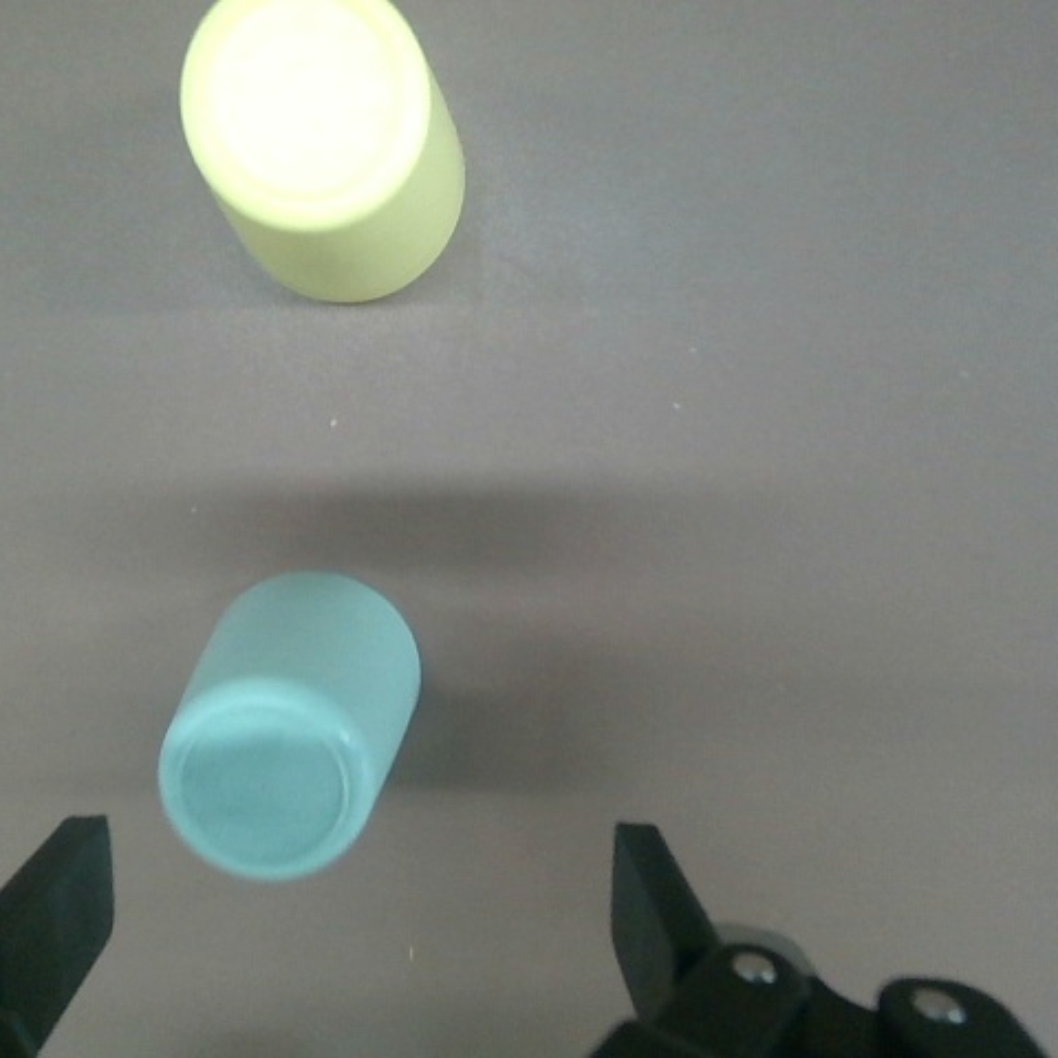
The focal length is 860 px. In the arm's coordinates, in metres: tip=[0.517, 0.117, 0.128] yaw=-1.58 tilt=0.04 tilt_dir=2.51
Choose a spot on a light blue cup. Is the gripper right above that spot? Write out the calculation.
Light blue cup: pixel (296, 710)
Going straight down, the gripper lands at: (392, 701)
Gap right in the image ≈ -0.022 m
Gap up in the image ≈ 0.009 m
Image right, in the arm's axes = (cos(yaw), sin(yaw)) = (cos(-1.58), sin(-1.58)) = (-0.009, -1.000)
Image up, in the arm's axes = (-sin(yaw), cos(yaw)) = (1.000, -0.009)
Move = gap right * image right + gap up * image up = -0.022 * (-0.009, -1.000) + 0.009 * (1.000, -0.009) = (0.009, 0.022) m
Target = tip + move = (0.517, 0.117) + (0.009, 0.022) = (0.526, 0.139) m
Distance to move = sqrt(0.009^2 + 0.022^2) = 0.024 m
Lined up (within 0.02 m)? 0.024 >= 0.02, so no
